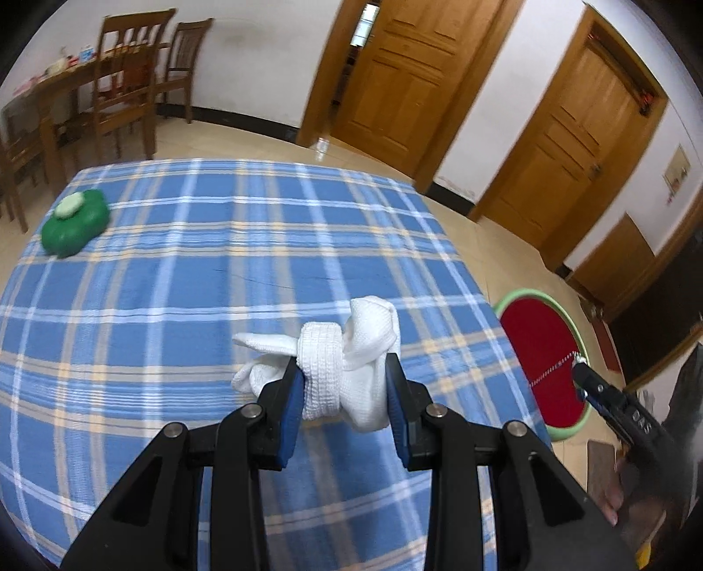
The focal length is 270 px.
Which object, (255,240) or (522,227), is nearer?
(255,240)

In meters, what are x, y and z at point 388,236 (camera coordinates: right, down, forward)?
(0.046, -0.062, 0.307)

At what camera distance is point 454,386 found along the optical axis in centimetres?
20.4

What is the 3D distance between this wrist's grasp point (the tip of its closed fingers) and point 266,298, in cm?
10.3

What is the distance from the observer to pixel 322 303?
0.22 meters

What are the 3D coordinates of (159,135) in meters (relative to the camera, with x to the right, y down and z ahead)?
(-1.393, -1.146, 1.382)

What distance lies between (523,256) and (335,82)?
6.167 ft

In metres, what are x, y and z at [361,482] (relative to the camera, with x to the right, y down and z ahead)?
(0.008, 0.121, 0.139)

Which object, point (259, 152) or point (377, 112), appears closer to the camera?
point (259, 152)

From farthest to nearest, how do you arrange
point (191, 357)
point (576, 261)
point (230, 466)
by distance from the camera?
point (576, 261) > point (191, 357) > point (230, 466)

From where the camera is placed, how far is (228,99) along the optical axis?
1.50 meters

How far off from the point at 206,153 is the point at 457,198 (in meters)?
1.68

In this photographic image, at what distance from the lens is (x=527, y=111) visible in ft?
3.62

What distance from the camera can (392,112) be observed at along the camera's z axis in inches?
64.59

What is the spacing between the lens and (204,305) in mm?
184

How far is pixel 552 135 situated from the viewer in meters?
1.28

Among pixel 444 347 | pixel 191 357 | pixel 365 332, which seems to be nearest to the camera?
pixel 365 332

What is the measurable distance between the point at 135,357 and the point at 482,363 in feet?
0.95

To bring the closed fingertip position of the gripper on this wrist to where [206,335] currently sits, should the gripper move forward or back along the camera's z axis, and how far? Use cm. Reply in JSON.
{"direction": "forward", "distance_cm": 4.0}

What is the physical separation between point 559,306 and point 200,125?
7.694 feet

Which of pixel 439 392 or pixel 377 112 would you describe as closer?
pixel 439 392

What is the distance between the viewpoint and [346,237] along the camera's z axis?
0.28 metres

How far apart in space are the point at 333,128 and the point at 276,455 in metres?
2.31

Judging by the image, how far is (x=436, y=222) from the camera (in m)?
0.37

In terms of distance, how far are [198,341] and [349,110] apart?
2151mm

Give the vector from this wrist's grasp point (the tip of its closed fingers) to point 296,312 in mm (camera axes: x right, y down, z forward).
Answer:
(-40, -18, 76)

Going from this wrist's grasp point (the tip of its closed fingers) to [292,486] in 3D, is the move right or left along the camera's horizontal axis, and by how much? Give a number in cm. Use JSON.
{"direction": "left", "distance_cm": 3.3}
